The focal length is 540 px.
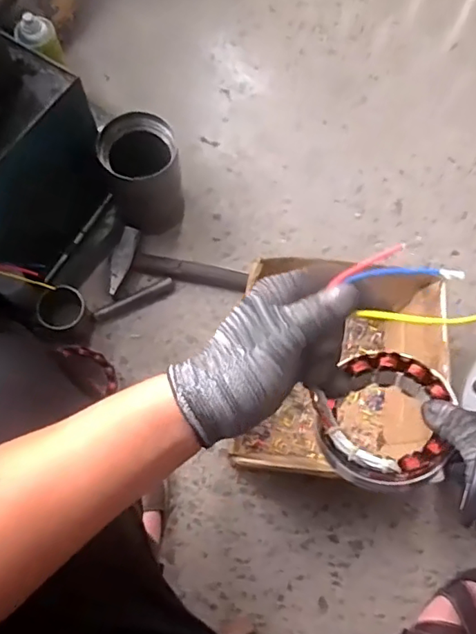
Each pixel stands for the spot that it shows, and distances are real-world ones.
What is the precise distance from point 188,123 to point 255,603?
0.823 m

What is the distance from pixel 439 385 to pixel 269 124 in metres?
0.731

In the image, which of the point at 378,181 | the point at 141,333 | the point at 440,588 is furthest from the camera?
the point at 378,181

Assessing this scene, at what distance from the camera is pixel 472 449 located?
392 millimetres

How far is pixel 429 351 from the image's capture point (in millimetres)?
770

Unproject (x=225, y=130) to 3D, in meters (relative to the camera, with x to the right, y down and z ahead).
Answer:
(-0.023, -0.346, 1.024)

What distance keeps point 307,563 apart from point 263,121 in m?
0.780

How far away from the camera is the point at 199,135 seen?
1.014 meters

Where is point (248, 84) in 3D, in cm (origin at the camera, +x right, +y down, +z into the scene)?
(2.0, -44.5, 105.9)

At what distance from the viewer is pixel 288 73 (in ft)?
3.553

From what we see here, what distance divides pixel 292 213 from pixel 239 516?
1.745 ft

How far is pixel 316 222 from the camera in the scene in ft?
3.228

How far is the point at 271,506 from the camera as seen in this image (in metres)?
0.820

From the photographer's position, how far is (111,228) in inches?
37.96

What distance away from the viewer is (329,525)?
816mm

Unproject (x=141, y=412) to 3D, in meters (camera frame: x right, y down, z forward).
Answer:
(-0.061, 0.061, 0.343)

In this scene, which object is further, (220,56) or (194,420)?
(220,56)

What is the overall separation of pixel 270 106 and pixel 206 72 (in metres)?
0.140

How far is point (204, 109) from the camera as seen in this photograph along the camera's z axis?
1.036m

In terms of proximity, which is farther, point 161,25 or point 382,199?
point 161,25

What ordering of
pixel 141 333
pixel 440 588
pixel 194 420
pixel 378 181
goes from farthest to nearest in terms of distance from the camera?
pixel 378 181 > pixel 141 333 > pixel 440 588 > pixel 194 420

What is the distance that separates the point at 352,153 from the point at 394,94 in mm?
238

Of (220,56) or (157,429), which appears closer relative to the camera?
(157,429)
